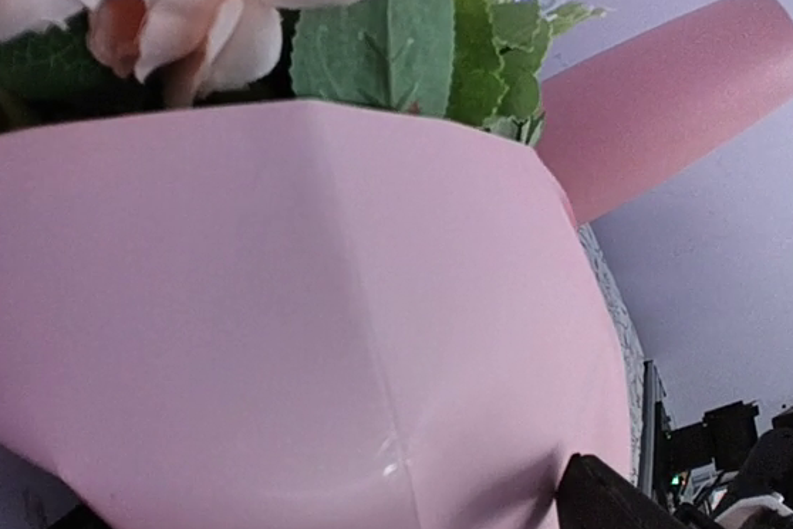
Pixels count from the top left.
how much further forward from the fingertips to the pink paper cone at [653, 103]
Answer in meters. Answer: 0.239 m in the pointing direction.
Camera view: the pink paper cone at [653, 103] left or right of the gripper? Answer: Hmm, right.
